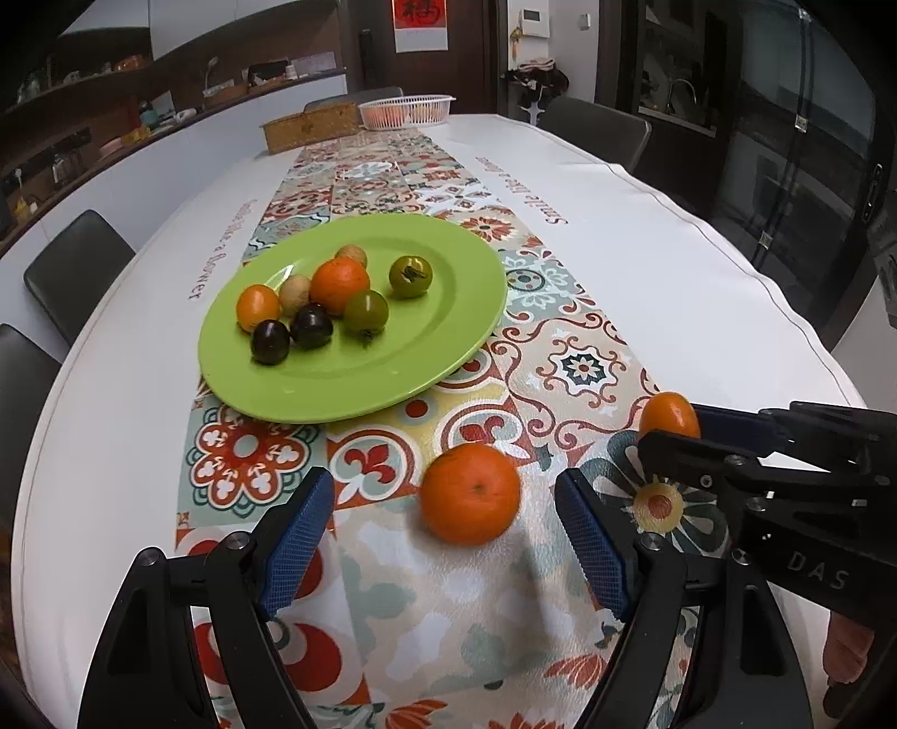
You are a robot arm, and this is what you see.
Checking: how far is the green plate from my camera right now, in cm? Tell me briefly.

It's about 18.7cm away.

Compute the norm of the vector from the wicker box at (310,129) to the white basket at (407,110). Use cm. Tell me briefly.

Somewhere around 25.6cm.

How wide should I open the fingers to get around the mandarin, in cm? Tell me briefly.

I'd say 4.0cm.

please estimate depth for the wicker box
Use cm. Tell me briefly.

67.0cm, roughly.

